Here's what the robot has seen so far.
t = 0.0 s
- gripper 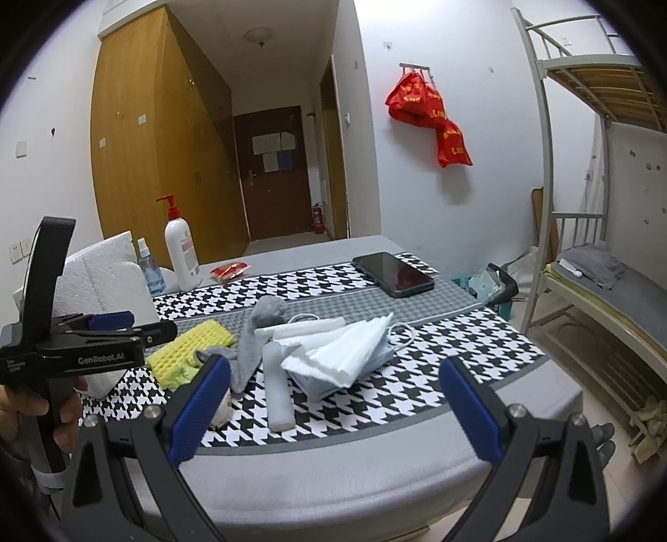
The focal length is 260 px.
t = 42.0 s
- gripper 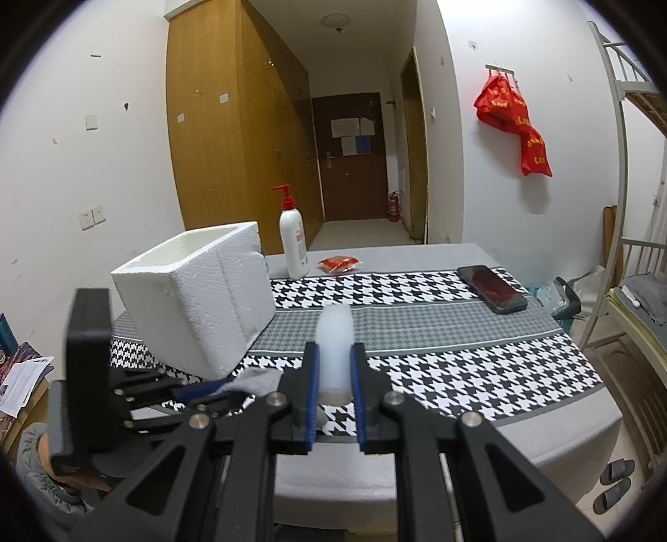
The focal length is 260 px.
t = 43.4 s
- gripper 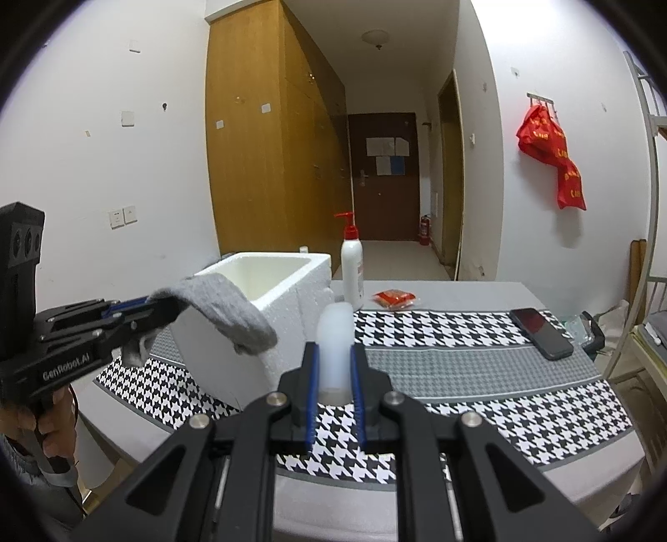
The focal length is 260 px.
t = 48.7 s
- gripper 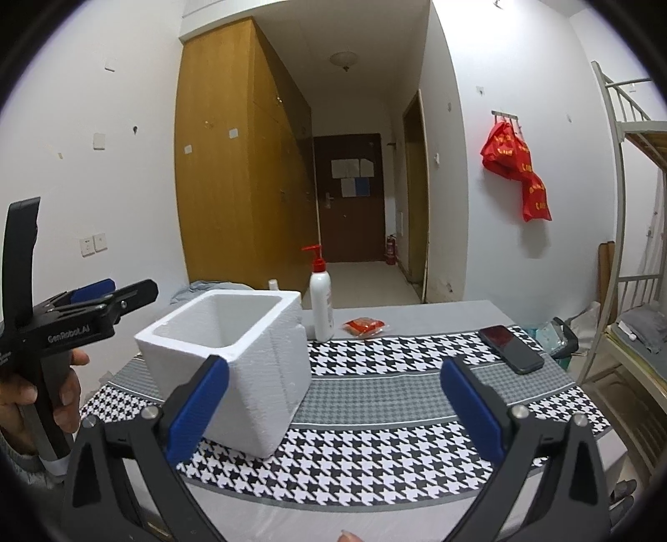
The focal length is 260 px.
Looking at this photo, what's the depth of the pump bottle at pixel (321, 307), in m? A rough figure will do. 0.5 m.
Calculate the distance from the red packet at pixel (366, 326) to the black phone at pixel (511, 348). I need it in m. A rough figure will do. 0.3 m.
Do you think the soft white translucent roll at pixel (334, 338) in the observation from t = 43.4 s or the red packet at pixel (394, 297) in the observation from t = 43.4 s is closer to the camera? The soft white translucent roll.
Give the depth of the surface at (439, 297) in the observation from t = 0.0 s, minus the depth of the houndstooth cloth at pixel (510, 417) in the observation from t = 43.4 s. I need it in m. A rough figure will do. 0.1 m.
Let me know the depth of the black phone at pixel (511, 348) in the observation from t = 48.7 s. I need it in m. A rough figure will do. 0.4 m.
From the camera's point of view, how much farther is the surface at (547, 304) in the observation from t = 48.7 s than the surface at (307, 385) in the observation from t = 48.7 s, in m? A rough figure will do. 1.0 m.
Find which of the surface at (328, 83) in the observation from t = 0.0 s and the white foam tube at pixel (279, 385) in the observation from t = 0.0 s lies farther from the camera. The surface at (328, 83) in the observation from t = 0.0 s.
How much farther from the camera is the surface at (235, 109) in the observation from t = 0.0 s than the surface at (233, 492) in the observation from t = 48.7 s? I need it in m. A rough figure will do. 2.8 m.
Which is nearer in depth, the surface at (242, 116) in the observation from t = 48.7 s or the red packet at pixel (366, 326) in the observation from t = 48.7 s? The red packet at pixel (366, 326) in the observation from t = 48.7 s.
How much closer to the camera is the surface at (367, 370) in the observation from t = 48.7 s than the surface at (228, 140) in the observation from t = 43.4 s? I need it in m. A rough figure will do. 1.0 m.
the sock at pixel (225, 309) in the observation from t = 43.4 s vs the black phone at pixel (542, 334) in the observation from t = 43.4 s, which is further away The black phone.
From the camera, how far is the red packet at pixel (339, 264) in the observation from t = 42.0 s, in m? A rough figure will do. 0.5 m.
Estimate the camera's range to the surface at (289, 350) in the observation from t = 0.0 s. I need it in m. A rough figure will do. 0.2 m.
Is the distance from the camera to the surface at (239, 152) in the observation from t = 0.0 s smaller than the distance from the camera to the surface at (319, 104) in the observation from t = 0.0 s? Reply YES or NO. NO.
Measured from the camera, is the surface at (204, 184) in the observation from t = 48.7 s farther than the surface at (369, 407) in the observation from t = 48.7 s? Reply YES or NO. YES.
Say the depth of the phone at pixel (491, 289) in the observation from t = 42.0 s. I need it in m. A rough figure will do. 0.4 m.
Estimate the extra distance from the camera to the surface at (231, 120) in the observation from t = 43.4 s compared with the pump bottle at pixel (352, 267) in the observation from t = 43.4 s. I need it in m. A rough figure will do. 0.9 m.
